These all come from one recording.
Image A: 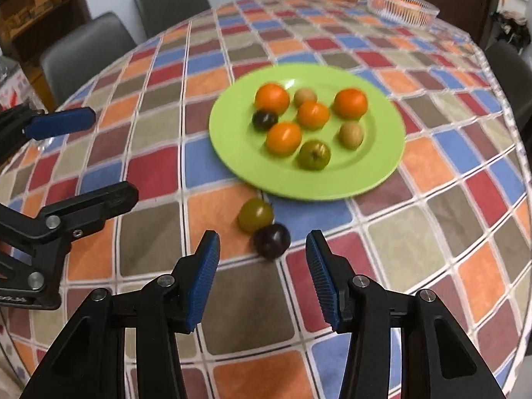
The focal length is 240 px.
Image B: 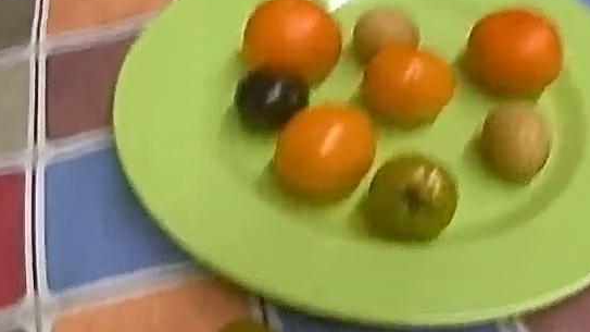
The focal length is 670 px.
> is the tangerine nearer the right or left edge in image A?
right
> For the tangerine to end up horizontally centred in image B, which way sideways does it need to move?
left
